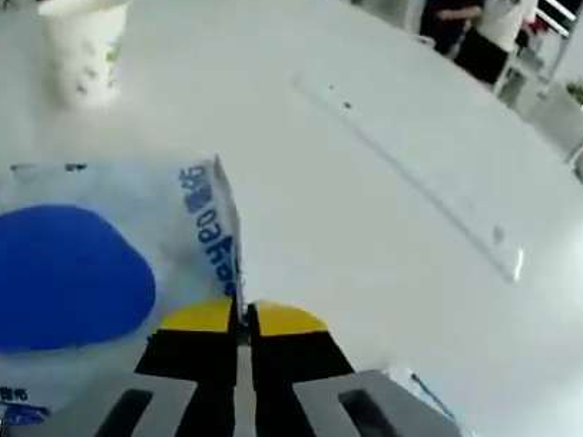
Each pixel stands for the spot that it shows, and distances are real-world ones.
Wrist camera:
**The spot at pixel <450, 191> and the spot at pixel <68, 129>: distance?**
Straight line: 0.317 meters.

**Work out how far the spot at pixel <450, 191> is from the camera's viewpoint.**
It's 0.252 meters away.

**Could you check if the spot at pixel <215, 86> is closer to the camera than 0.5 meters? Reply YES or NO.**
YES.

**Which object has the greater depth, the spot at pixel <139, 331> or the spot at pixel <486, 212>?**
The spot at pixel <486, 212> is the farther one.

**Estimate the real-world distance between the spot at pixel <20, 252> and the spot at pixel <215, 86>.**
Roughly 0.209 meters.

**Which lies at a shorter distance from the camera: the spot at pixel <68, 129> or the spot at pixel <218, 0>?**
It looks like the spot at pixel <68, 129> is nearer.

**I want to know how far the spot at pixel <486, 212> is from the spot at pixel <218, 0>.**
~0.530 meters

